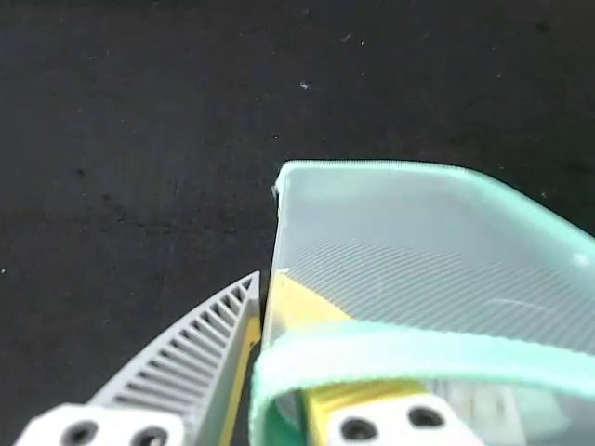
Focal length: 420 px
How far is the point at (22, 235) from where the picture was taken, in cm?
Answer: It's about 32.7 cm away.
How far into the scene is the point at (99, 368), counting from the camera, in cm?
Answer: Estimated at 27.4 cm.
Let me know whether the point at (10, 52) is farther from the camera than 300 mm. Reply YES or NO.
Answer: YES
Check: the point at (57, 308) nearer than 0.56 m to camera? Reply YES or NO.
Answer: YES
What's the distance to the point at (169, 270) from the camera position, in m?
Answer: I'd estimate 0.293 m.
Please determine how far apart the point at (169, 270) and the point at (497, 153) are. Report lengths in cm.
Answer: 24.0 cm or so.
